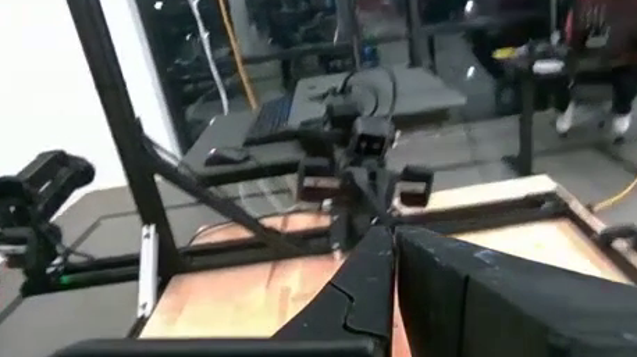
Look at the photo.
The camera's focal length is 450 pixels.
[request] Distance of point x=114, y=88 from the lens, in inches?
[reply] about 27.9 in
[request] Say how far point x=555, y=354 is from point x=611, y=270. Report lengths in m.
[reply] about 0.725 m
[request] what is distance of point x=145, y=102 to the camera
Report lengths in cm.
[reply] about 343.6 cm
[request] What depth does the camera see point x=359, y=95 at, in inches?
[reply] about 26.1 in
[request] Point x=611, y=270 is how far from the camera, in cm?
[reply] about 62.8 cm
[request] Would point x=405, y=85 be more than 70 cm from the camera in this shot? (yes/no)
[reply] yes
